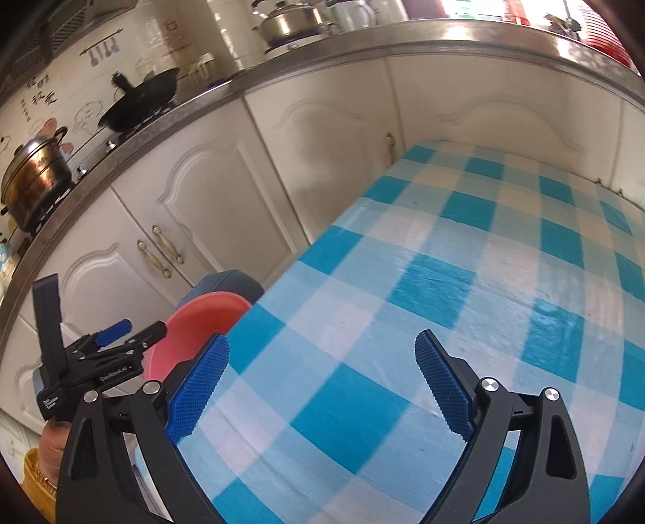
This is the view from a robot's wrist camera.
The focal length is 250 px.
<question>The spot at pixel (434, 137) or the desk at (464, 282), farther from camera?</question>
<answer>spot at pixel (434, 137)</answer>
<question>I need to know which of the spot at pixel (392, 182) and the spot at pixel (156, 108) is farther from the camera.</question>
<answer>spot at pixel (156, 108)</answer>
<question>Depth to the spot at pixel (444, 213), please. In inches, please.</question>
<answer>9.1</answer>
<question>Of the spot at pixel (380, 432) and the spot at pixel (507, 173), is the latter farther from the camera? Write 1 for yes and 0 for no.</question>
<answer>1</answer>
